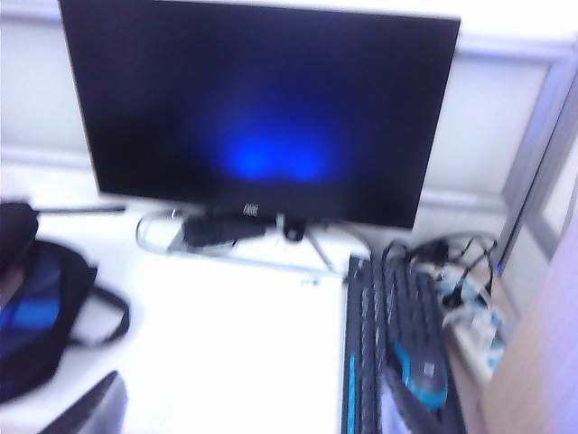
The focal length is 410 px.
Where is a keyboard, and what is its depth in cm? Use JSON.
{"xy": [402, 309], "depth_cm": 59.6}
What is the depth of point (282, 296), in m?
0.651
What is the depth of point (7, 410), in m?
0.467
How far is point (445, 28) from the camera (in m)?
0.518
